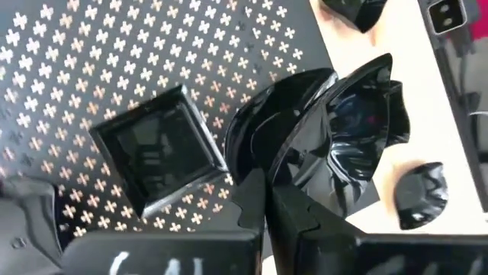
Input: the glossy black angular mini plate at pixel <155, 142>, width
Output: 2.4in
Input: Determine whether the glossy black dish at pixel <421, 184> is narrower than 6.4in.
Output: yes
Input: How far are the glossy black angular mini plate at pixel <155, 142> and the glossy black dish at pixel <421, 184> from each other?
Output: 15.2in
